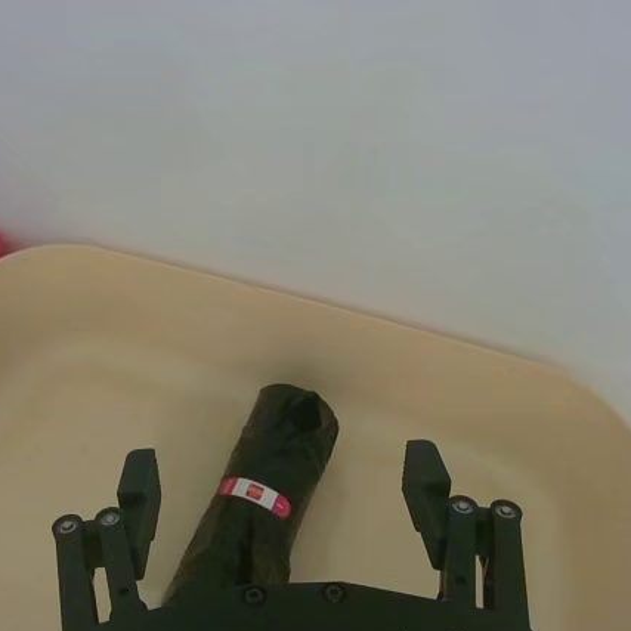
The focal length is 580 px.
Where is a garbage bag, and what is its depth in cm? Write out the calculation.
Position in the image: (263, 495)
Endpoints: (218, 487), (299, 525)
Size in pixels = √((299 - 218)² + (525 - 487)²) = 89 px
Physical size ≈ 4.3 cm
Distance from the camera = focal length × physical size / size in pixels = 580 × 4.3 / 89 = 28.0 cm
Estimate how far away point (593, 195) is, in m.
0.227
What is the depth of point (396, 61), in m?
0.219
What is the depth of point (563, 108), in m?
0.209
